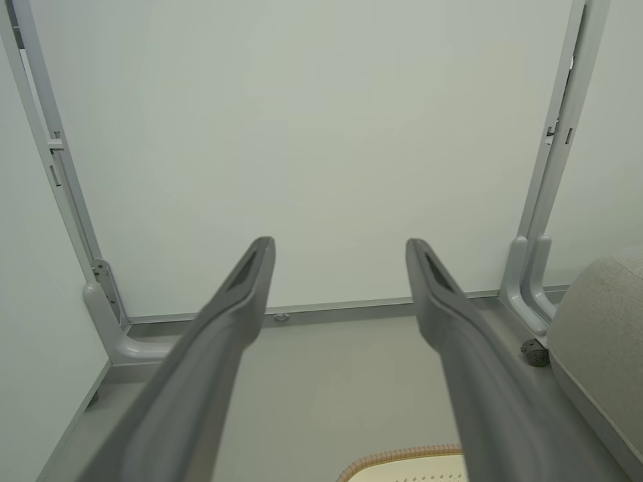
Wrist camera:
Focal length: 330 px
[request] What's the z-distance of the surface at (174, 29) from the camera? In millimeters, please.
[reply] 525
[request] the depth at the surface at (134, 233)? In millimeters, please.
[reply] 678
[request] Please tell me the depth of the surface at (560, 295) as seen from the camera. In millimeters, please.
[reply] 857
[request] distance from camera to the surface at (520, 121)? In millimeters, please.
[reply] 657
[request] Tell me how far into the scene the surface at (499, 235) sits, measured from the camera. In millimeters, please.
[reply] 777
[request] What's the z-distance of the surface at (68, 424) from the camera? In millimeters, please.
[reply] 528
